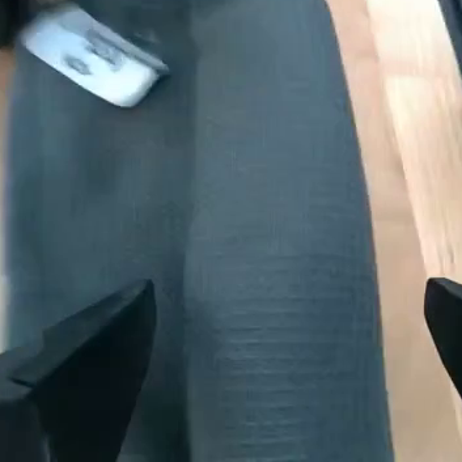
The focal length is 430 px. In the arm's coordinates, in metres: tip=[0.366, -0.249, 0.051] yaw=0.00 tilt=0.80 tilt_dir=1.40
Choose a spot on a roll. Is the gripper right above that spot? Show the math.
Roll: at (272, 253)
Going straight down, the gripper lands at: (277, 316)
Gap right in the image ~ 0.000 m
Gap up in the image ~ 0.020 m
Image right, in the arm's axes = (cos(yaw), sin(yaw)) = (cos(0.00), sin(0.00)) = (1.000, 0.000)
Image up, in the arm's axes = (-sin(yaw), cos(yaw)) = (0.000, 1.000)
Move = gap right * image right + gap up * image up = 0.000 * (1.000, 0.000) + 0.020 * (0.000, 1.000) = (0.000, 0.020) m
New position = tip + move = (0.366, -0.249) + (0.000, 0.020) = (0.366, -0.229) m
Distance to move = sqrt(0.000**2 + 0.020**2) = 0.02000 m
Lined up (within 0.02 m)? 0.02000 >= 0.02, so no
